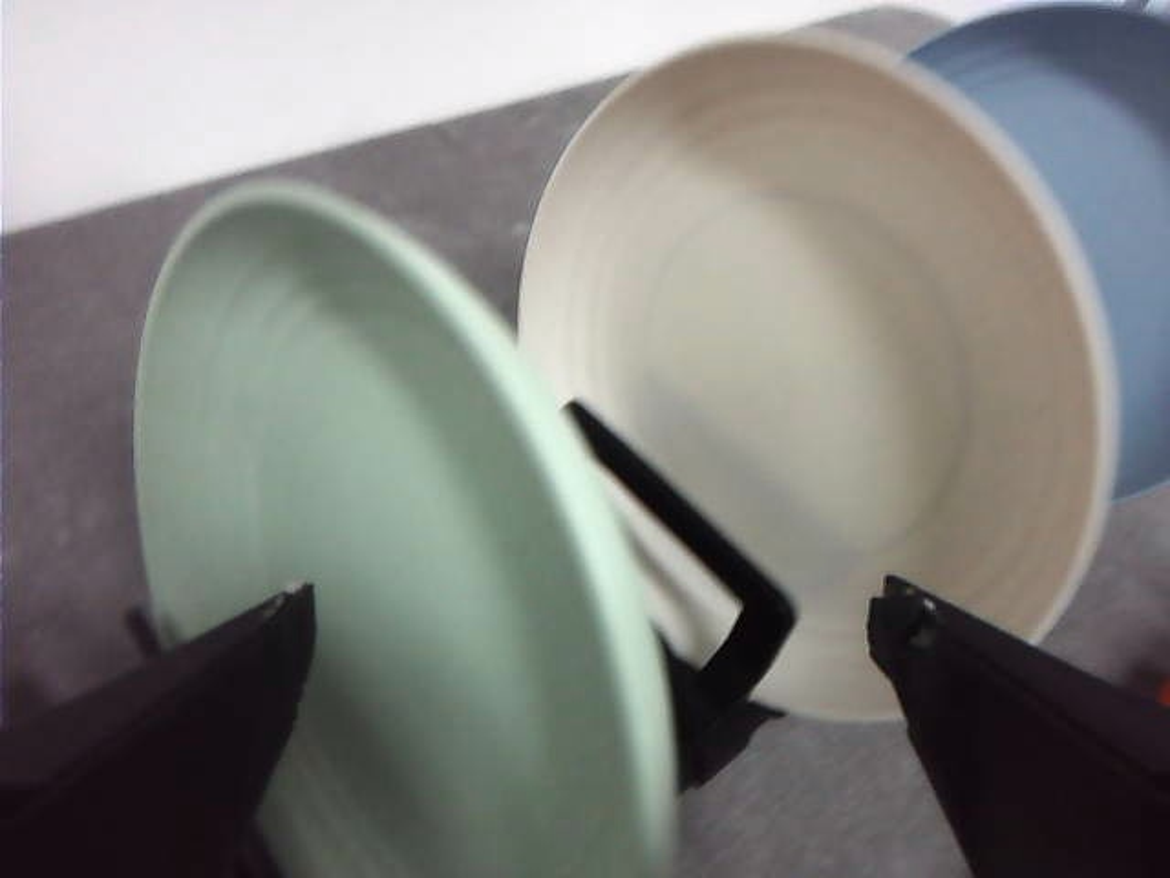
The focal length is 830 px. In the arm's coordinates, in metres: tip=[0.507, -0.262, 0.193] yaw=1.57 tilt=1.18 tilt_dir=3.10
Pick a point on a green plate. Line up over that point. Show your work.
Green plate: at (366, 533)
Going straight down, the gripper lands at: (592, 647)
Error right in the picture ≈ -0.054 m
Error up in the picture ≈ 0.059 m
Picture right, in the arm's axes = (cos(yaw), sin(yaw)) = (cos(1.57), sin(1.57)) = (0.001, 1.000)
Picture up, in the arm's axes = (-sin(yaw), cos(yaw)) = (-1.000, 0.001)
Move = error right × picture right + error up × picture up = -0.054 × (0.001, 1.000) + 0.059 × (-1.000, 0.001) = (-0.059, -0.054) m
New position = tip + move = (0.507, -0.262) + (-0.059, -0.054) = (0.448, -0.316) m
Distance to move = √((-0.059)² + (-0.054)²) = 0.080 m
Lined up already (within 0.02 m)? 0.080 ≥ 0.02, so no
